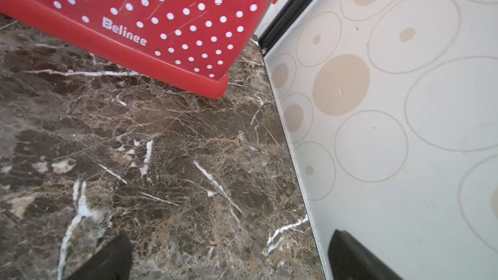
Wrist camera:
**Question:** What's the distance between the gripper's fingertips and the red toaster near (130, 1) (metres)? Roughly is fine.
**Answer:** Around 0.21 m

